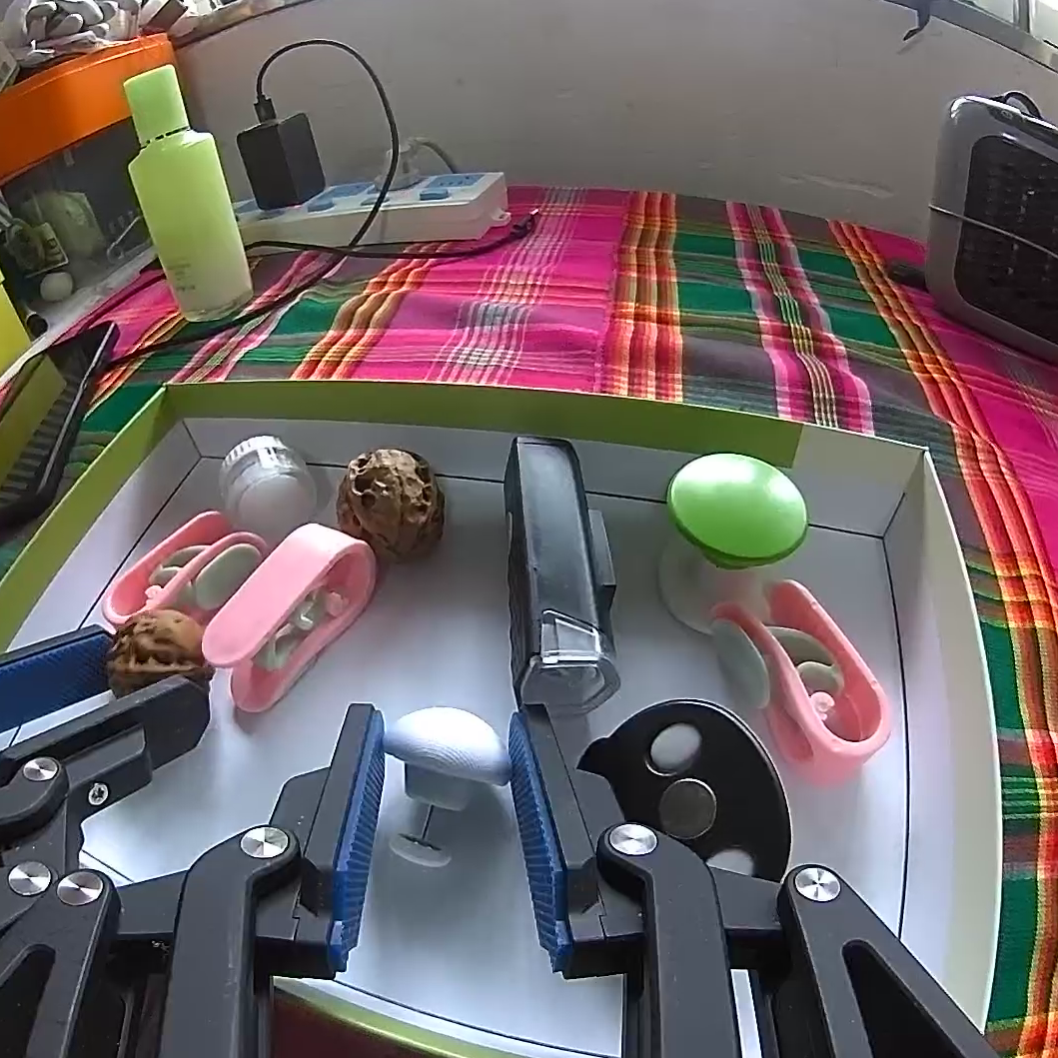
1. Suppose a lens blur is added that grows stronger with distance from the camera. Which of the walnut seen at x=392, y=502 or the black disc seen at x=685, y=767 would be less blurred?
the black disc
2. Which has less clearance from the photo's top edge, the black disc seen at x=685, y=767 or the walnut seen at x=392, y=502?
the walnut
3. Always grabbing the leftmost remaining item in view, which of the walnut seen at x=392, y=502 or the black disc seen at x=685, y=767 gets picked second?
the black disc
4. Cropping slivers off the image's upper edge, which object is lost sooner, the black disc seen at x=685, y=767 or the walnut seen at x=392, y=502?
the walnut
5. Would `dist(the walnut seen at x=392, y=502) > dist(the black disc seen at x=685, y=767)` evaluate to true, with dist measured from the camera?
yes
